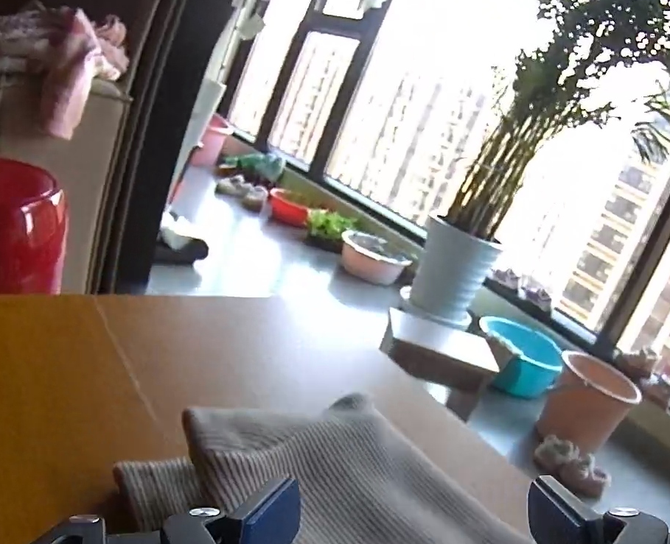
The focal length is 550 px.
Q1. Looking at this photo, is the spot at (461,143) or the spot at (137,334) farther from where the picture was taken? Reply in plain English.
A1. The spot at (461,143) is the more distant one.

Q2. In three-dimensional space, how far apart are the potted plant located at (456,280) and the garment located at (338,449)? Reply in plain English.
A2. Somewhere around 1.83 m.

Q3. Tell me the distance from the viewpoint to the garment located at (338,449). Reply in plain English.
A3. The camera is 0.30 m from the garment located at (338,449).

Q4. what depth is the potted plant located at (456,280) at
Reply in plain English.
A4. Approximately 2.07 m.

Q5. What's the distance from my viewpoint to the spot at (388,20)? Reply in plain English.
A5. About 2.99 m.

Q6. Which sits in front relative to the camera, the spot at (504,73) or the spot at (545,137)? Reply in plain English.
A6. The spot at (545,137) is closer to the camera.

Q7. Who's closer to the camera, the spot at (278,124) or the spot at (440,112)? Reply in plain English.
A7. It's the spot at (440,112).

